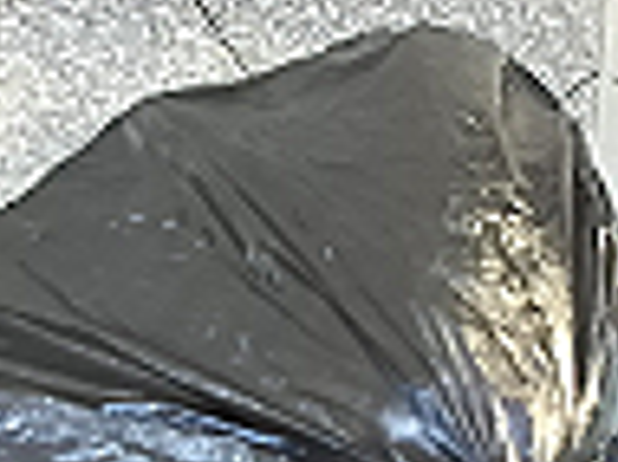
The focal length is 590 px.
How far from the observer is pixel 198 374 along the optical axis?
5.32 inches

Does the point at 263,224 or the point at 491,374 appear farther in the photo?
the point at 263,224

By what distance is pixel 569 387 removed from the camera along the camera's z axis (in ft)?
0.405

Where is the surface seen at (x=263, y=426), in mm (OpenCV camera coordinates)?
(-9, 41, 126)

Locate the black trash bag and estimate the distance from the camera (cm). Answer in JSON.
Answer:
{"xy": [289, 244], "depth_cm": 15.6}

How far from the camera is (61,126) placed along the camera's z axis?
84.4cm

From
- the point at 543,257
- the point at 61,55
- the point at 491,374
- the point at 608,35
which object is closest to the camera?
the point at 491,374

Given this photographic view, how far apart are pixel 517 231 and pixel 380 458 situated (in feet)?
0.217

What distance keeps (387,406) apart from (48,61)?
86.6 cm

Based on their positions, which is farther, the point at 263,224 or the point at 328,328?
the point at 263,224

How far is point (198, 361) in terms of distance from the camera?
13.7cm

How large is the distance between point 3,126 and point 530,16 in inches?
34.81

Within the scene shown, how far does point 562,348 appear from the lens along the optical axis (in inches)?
5.00

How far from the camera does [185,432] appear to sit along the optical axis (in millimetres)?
132

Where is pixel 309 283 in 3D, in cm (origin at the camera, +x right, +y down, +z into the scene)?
(0.0, 1.3, 14.2)

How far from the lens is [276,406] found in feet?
0.412

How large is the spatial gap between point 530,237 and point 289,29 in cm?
86.2

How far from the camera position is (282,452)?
12.4 centimetres
